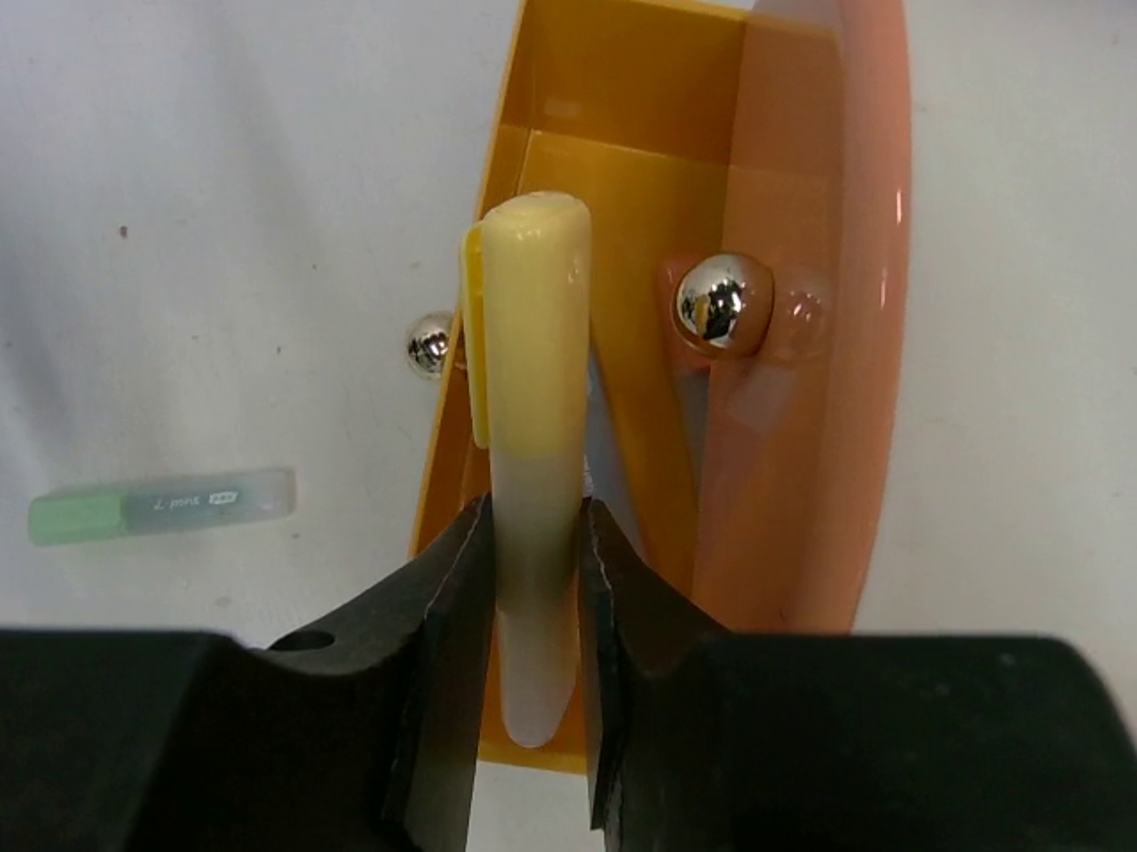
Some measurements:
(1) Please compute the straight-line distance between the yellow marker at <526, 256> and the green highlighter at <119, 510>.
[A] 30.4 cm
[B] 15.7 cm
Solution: [A]
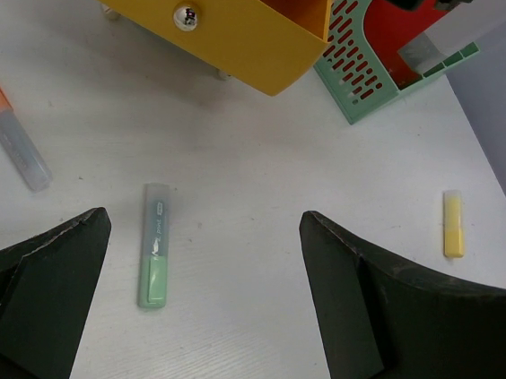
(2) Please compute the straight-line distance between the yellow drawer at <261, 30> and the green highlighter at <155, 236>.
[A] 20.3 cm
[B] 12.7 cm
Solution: [A]
